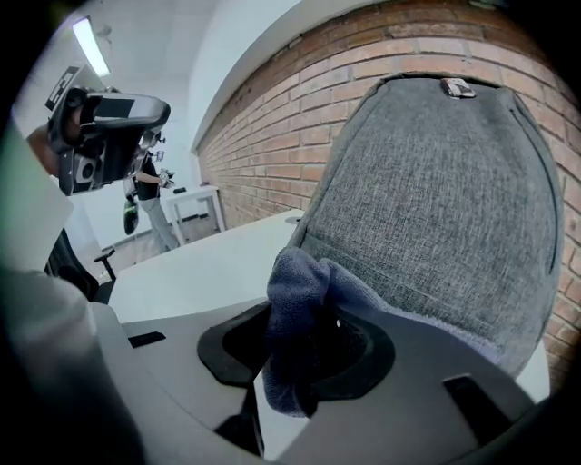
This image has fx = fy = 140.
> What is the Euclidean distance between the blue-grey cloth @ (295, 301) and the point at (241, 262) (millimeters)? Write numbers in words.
two hundred three millimetres
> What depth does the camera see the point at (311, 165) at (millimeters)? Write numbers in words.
four hundred twenty-nine millimetres
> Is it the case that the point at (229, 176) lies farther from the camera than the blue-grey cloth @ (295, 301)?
yes
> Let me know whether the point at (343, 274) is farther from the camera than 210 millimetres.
no
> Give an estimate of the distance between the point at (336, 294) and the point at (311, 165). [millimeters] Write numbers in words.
four hundred thirty-two millimetres
